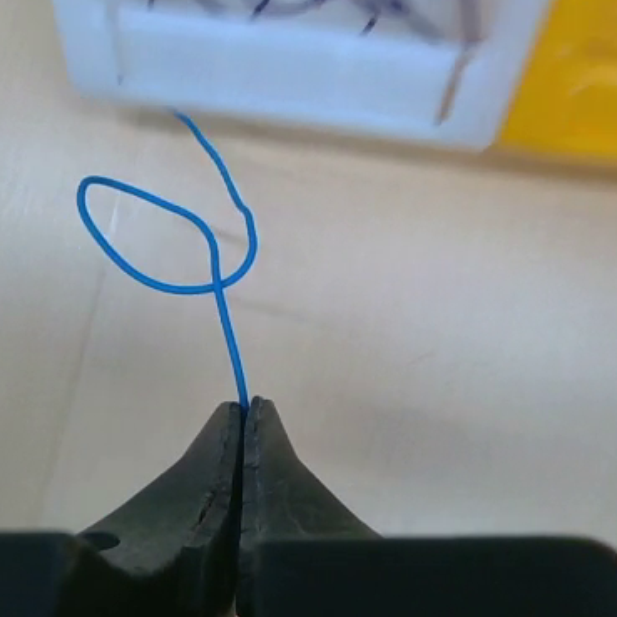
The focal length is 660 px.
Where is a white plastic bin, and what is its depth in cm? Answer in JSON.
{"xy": [418, 74], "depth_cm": 16.5}
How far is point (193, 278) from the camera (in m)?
0.21
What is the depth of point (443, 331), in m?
0.21
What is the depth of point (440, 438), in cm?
21.6
